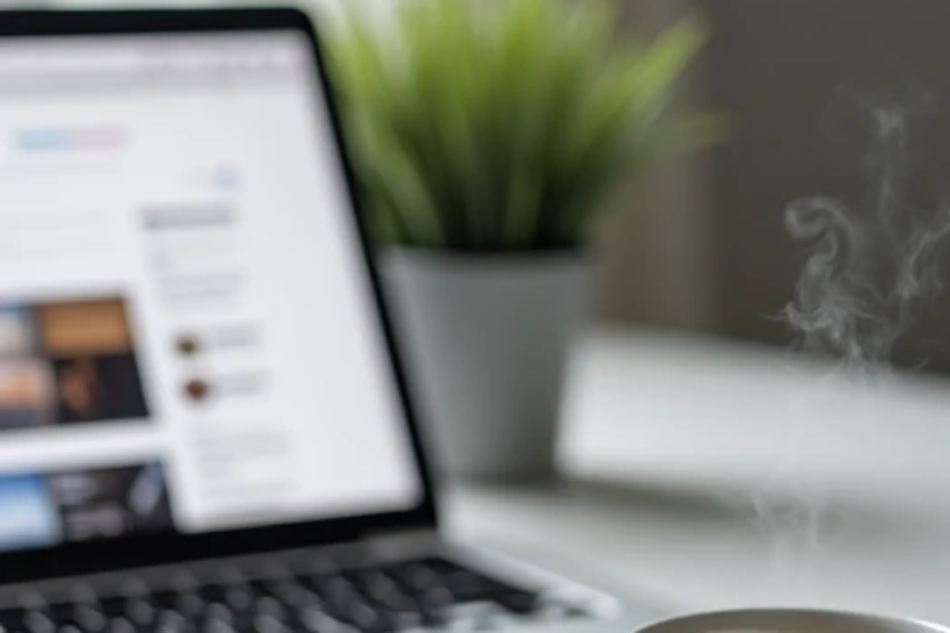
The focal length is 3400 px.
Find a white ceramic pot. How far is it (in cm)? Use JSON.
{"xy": [487, 351], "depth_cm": 128.3}
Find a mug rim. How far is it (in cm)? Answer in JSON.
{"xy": [797, 615], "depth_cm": 84.5}
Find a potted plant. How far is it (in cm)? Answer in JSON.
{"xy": [498, 187], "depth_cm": 129.1}
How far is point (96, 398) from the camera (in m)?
1.11
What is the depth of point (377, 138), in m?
1.29
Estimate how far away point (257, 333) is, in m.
1.14
